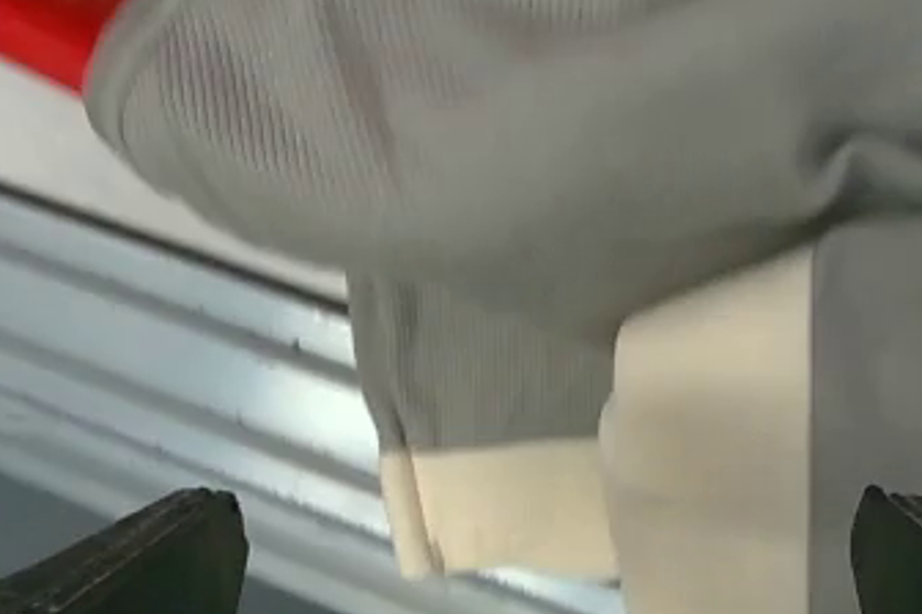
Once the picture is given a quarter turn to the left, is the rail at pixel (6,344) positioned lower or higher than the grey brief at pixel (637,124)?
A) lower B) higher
A
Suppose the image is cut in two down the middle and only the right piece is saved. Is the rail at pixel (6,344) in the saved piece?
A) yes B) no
B
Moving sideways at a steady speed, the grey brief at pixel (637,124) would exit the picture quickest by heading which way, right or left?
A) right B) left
A
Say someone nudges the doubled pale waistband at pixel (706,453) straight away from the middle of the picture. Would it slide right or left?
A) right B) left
A
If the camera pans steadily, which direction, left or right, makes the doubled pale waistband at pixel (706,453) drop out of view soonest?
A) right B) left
B
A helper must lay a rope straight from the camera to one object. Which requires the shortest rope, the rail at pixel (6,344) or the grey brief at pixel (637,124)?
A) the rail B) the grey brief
B
